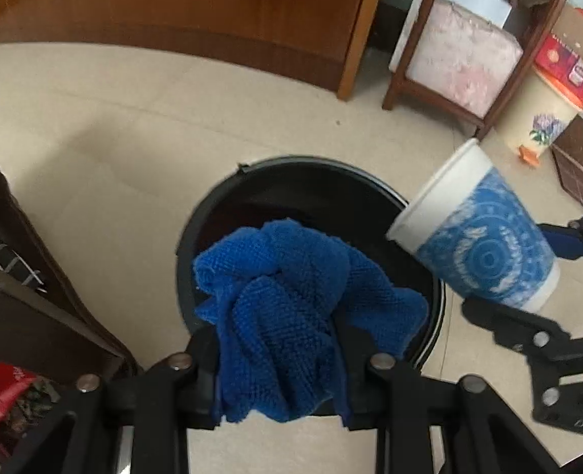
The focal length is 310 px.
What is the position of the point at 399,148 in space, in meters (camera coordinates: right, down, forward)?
(0.265, -0.213, 0.702)

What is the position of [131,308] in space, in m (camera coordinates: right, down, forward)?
(-0.258, 0.118, 0.445)

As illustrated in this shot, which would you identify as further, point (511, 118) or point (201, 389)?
point (511, 118)

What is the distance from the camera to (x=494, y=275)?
12.2 cm

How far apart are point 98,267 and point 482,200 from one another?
0.55 metres

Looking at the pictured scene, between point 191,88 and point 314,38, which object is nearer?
point 314,38

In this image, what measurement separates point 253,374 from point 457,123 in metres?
0.97

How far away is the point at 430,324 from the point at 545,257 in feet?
0.47

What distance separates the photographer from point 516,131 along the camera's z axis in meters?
0.76

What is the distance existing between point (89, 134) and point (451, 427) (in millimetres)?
809

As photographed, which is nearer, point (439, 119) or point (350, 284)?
point (350, 284)

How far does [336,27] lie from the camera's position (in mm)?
593

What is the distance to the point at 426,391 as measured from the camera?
0.238 feet

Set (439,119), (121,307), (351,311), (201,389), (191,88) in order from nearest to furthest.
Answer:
(201,389), (351,311), (121,307), (191,88), (439,119)

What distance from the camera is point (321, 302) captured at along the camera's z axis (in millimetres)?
101

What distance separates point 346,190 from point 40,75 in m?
1.14

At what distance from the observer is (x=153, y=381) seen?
0.220 ft

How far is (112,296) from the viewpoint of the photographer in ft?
1.47

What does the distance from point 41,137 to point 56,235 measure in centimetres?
34.3

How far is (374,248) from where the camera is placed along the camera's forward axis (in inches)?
14.82

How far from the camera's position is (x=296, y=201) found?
36.1cm

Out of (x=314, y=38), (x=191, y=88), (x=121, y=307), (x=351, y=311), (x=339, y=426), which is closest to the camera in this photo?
(x=351, y=311)

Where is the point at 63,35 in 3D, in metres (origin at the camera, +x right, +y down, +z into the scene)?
(-0.901, -0.793, 0.781)
